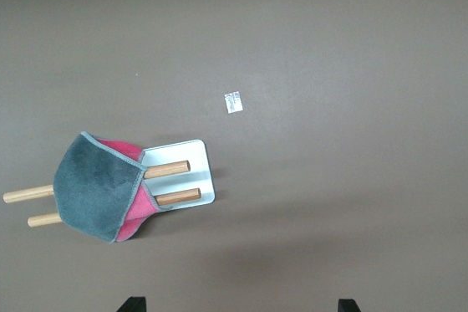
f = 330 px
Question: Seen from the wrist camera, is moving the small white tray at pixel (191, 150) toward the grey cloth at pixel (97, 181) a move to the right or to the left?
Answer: Left

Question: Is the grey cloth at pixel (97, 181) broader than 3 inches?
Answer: Yep

